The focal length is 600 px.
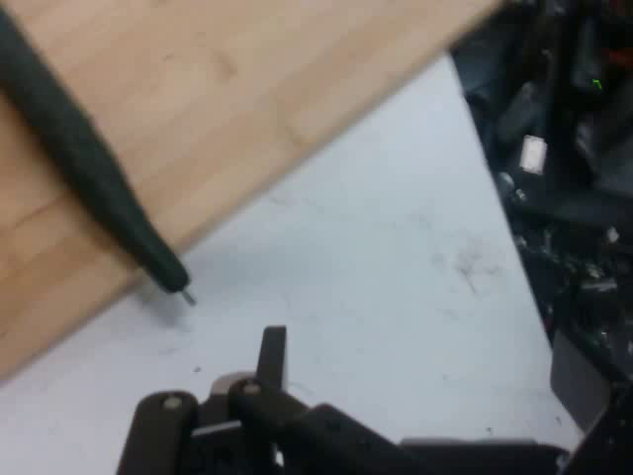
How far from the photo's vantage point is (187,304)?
1.232ft

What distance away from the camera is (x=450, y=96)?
1.367 feet

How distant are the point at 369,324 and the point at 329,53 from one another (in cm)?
18.9

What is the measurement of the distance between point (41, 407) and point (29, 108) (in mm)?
180

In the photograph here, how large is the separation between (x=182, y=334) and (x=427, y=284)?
0.158 metres

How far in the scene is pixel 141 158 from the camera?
398mm

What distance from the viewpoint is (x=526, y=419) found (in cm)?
36.5

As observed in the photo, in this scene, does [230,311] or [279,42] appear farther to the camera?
[279,42]

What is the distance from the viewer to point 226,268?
1.255 feet

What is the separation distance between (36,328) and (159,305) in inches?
2.94

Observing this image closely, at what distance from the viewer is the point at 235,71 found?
0.416 metres

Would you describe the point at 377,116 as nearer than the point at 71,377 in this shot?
No

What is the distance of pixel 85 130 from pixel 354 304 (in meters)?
0.197

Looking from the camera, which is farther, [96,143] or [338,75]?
[338,75]

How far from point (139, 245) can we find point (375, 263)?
14.7cm

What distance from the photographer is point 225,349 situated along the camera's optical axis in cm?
36.9

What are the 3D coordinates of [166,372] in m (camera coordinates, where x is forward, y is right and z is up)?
(0.364, -0.091, -0.082)

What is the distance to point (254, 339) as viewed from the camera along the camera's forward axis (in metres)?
0.371

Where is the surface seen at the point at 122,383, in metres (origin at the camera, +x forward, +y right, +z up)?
(0.362, -0.117, -0.088)

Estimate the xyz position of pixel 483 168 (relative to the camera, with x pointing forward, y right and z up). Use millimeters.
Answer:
(404, 112, 46)

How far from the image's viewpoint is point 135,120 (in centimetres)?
40.5
